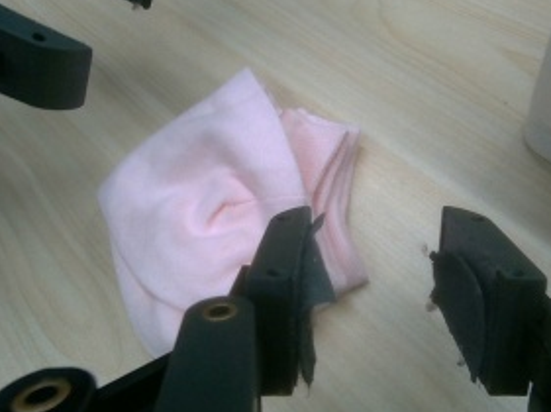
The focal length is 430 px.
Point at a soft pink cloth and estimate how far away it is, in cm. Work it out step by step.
Pixel: (244, 161)
Edges: (112, 243), (353, 160)
Apparent span = sqrt((353 - 112)**2 + (243 - 160)**2) = 255 px
Actual span ~ 10.1 cm
Depth = focal length * actual span / apparent span = 430 * 10.1 / 255 = 17.0 cm
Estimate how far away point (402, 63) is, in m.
0.189
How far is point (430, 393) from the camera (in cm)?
12.7
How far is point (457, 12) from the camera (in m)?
0.196
